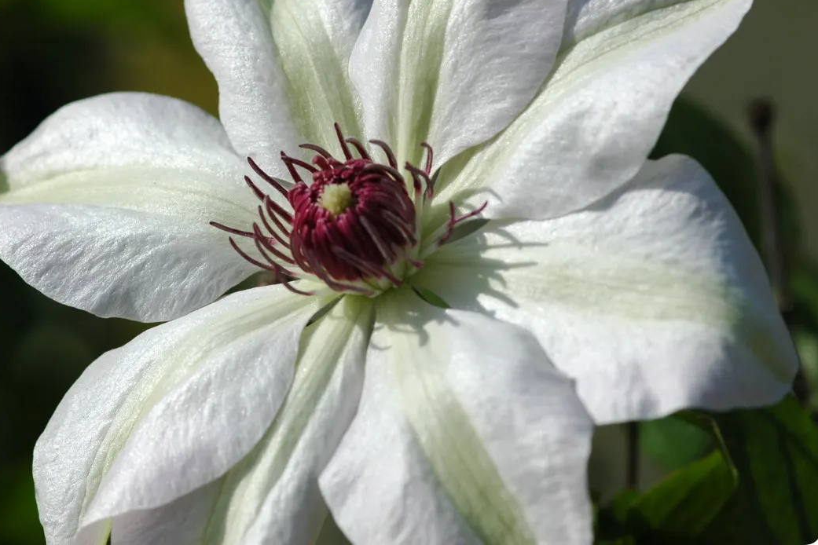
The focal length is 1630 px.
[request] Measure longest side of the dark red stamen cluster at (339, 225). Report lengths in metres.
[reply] It's 0.043 m long.
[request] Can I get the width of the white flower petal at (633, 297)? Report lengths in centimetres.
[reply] I'd say 4.1 cm.
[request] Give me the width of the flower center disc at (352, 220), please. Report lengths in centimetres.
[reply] Best guess: 2.1 cm.
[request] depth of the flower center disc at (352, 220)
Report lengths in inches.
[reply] Its depth is about 10.9 in.
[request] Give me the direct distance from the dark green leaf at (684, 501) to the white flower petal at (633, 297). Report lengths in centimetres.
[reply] Around 5.3 cm.
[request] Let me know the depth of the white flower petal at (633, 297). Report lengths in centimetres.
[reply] Roughly 24.7 cm from the viewpoint.
